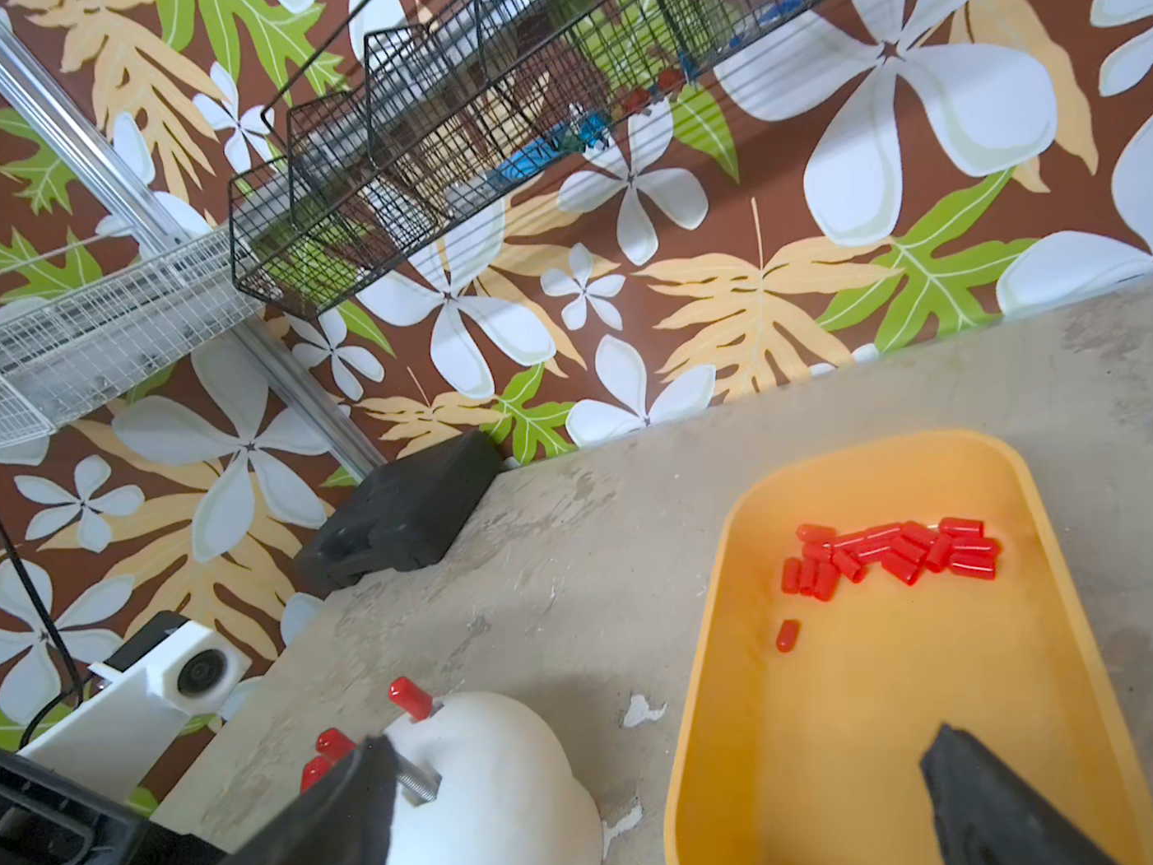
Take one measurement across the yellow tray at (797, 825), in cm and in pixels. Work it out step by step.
Physical size: about 16.5 cm
Opposite edges: (680, 739), (1100, 656)
Size in pixels = sqrt((1100 - 680)^2 + (739 - 656)^2) = 428 px
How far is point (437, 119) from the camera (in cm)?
51.8
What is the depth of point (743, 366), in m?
0.614
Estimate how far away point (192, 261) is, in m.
0.642
